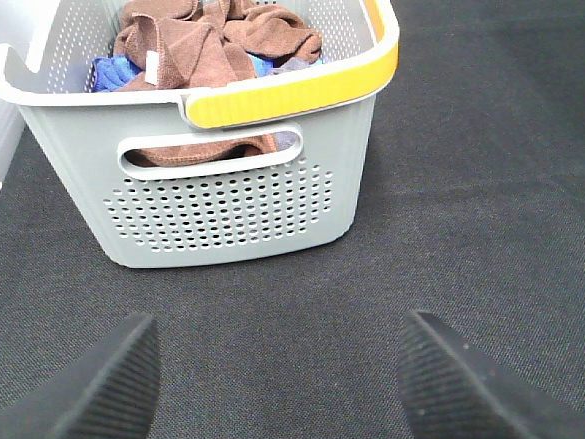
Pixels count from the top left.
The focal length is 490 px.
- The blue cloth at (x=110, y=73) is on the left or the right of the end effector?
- left
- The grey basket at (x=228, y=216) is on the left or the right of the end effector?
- left
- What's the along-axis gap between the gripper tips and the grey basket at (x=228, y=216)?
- approx. 256 millimetres
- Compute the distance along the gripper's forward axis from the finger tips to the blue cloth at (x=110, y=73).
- approx. 414 millimetres
